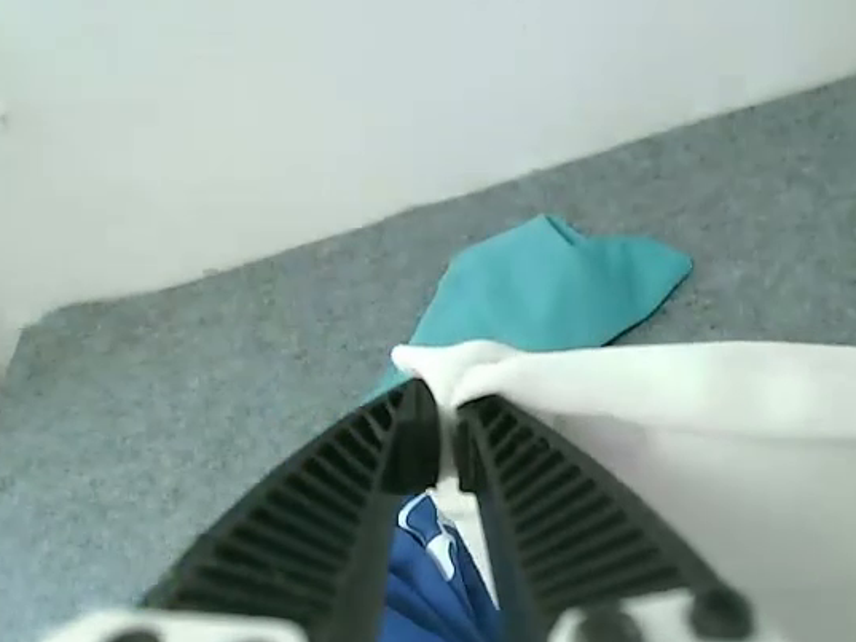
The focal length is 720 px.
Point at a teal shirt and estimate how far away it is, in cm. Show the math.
Position in the image: (545, 295)
Endpoints: (440, 278), (675, 288)
Span in pixels = √((675 - 440)² + (288 - 278)²) = 235 px
Actual span ≈ 15.2 cm
Depth = focal length · actual span / span in pixels = 720 · 15.2 / 235 = 46.6 cm
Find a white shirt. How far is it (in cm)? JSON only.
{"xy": [745, 422], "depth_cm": 15.0}
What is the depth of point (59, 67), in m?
0.49
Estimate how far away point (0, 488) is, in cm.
52.8
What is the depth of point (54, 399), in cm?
57.7
